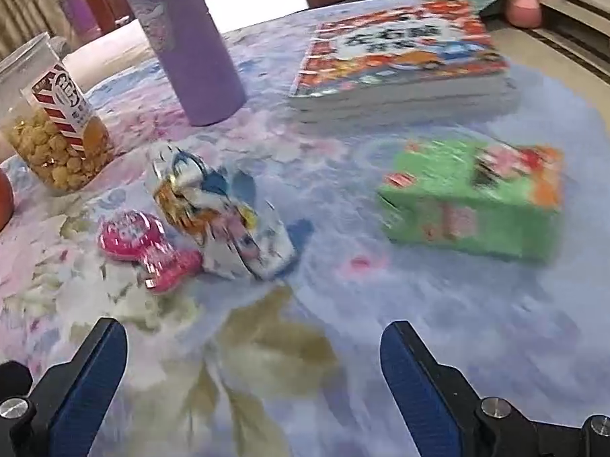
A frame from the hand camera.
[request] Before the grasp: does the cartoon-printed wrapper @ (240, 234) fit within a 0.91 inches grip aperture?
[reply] No
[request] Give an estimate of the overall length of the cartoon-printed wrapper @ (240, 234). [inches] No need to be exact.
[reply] 3
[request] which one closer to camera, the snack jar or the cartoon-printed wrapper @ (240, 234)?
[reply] cartoon-printed wrapper
